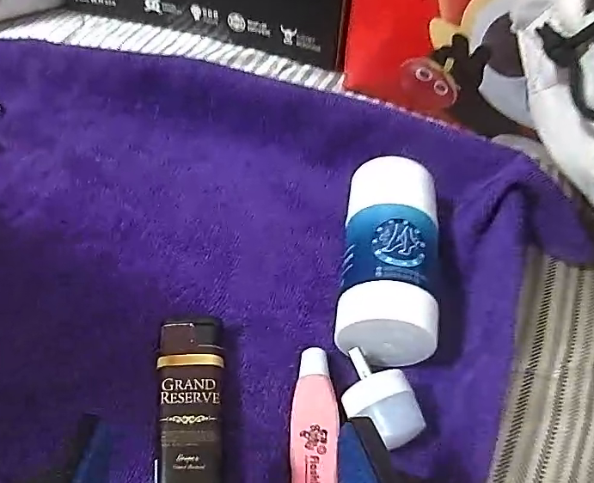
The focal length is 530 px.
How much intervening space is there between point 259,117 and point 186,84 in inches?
1.56

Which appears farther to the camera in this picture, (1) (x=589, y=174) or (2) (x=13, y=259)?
(2) (x=13, y=259)

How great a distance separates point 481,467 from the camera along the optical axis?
14.0 cm

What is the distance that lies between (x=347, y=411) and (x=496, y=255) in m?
0.08

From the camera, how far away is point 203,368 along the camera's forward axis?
175mm

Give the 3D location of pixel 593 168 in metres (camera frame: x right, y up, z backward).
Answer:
(0.101, 0.027, -0.158)

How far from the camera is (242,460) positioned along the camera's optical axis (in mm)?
166

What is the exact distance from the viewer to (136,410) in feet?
0.57

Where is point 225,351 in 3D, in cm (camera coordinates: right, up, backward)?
(-2.6, -4.0, -19.0)

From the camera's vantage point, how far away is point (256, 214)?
0.23 metres

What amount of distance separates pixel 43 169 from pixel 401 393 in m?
0.20

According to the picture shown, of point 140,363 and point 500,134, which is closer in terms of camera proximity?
point 140,363

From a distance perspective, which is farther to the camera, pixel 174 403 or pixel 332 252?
pixel 332 252

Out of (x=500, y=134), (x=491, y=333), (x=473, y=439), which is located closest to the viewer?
(x=473, y=439)

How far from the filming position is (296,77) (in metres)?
0.30

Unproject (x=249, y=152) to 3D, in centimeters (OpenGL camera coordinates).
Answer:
(-2.2, 4.3, -24.9)

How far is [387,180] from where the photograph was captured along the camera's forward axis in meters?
0.20

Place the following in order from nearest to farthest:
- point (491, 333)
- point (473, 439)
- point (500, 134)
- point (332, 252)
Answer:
point (473, 439) → point (491, 333) → point (332, 252) → point (500, 134)

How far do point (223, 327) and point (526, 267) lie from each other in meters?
0.14

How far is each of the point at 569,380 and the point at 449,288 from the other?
0.222ft

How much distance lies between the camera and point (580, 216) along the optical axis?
213mm

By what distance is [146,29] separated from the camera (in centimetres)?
33.6
